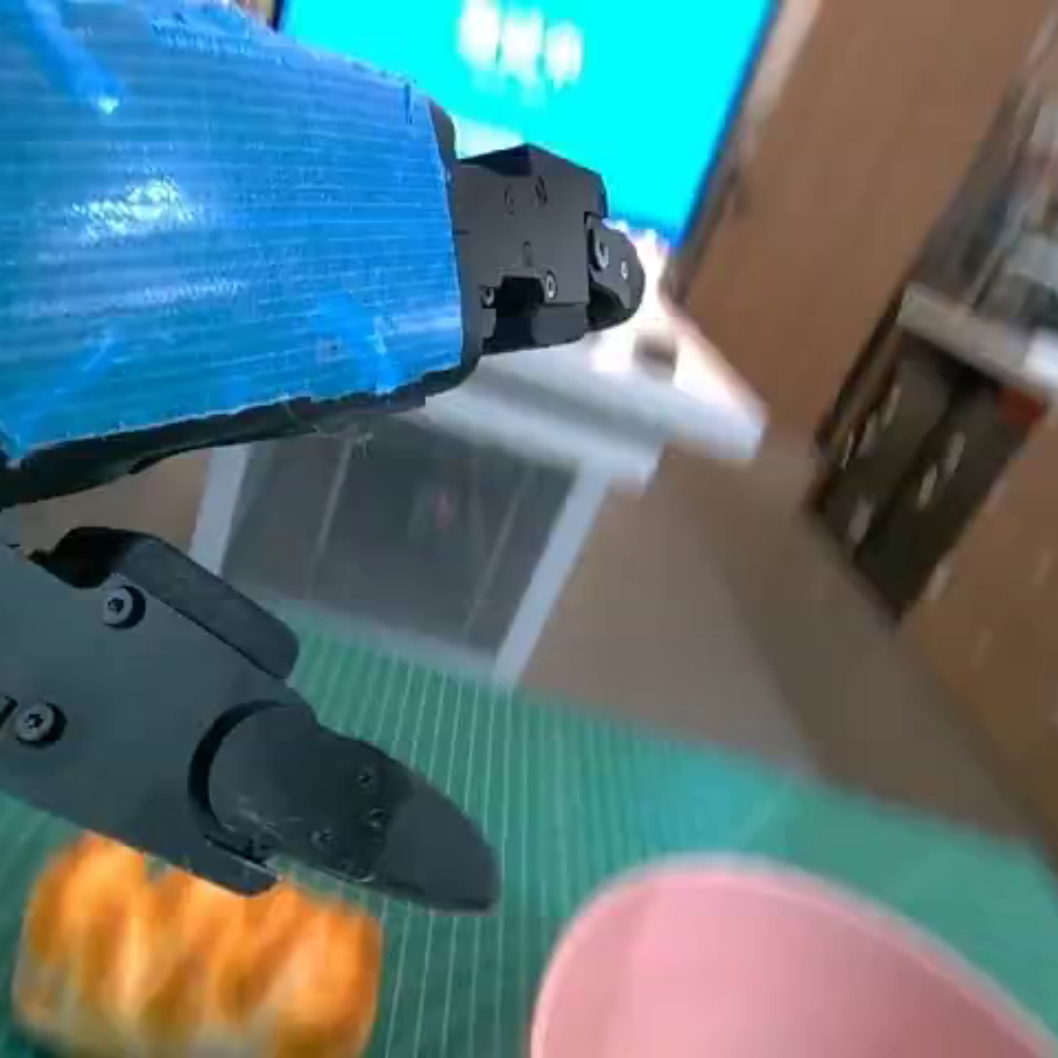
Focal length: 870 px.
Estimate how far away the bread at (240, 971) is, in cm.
24.9
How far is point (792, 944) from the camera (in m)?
0.287
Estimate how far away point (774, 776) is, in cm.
51.0
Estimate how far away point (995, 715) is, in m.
1.927
